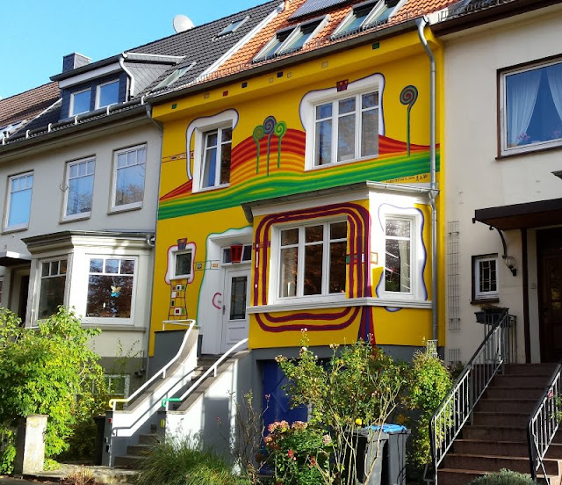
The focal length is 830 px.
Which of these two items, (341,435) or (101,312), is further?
(101,312)

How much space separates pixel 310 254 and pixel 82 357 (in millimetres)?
4669

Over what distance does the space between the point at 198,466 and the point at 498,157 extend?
7.48 meters

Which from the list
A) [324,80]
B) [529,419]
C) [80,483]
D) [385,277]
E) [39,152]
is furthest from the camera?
[39,152]

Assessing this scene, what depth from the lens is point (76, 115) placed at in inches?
891

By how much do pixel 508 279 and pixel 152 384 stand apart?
23.8ft

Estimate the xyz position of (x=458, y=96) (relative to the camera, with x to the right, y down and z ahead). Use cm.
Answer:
(334, -275, 1556)

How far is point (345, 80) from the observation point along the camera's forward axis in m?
17.2

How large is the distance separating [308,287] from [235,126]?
519cm

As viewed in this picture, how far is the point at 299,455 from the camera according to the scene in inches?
450

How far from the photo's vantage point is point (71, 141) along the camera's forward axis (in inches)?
880

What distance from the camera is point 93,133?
71.2 feet

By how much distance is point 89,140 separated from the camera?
2214cm

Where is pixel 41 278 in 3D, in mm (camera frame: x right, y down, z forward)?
(-6051, 899, 20938)

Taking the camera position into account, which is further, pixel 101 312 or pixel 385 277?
pixel 101 312

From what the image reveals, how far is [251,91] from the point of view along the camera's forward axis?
1847 centimetres

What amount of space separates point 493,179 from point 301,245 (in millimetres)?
3735

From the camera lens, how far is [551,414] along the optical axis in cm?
1132

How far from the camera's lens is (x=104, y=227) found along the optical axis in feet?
69.5

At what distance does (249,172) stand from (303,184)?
1.63 meters

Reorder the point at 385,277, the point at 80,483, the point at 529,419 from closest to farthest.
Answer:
the point at 529,419 < the point at 80,483 < the point at 385,277

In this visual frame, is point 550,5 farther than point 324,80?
No

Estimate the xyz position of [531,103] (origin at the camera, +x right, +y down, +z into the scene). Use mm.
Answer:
(4445, -2468, 14680)
